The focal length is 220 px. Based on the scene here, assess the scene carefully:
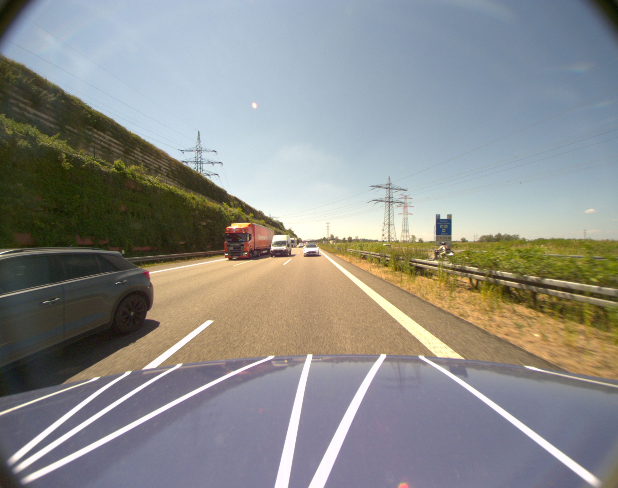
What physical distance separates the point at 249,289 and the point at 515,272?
7537 mm

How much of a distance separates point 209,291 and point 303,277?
166 inches

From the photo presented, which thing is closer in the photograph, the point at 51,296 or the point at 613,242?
the point at 51,296

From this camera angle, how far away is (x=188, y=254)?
2307 centimetres

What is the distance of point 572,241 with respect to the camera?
23.0 meters

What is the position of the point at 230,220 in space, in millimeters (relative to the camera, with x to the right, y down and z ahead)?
(-15984, -5269, 43343)

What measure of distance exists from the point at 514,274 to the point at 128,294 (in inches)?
310

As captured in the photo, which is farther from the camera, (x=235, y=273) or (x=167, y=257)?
(x=167, y=257)

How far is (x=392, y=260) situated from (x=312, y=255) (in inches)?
550

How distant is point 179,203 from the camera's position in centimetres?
2846

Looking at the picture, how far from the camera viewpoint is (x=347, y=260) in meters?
19.4

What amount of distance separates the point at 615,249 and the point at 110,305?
110 feet

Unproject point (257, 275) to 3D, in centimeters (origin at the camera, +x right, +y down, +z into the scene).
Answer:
(-278, 155, 1152)

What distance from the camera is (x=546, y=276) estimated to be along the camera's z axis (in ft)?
14.1

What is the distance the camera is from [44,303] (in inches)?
105

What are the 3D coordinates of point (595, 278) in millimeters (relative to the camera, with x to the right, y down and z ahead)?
(4858, 550, 3697)

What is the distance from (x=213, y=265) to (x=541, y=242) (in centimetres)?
3706

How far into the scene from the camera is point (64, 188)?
14987 mm

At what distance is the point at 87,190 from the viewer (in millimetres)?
16537

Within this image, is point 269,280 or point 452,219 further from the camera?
point 452,219

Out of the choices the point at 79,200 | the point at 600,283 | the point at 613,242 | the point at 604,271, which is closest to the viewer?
the point at 600,283

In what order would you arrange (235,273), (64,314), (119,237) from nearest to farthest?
(64,314), (235,273), (119,237)

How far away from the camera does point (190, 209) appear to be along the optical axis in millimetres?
30668
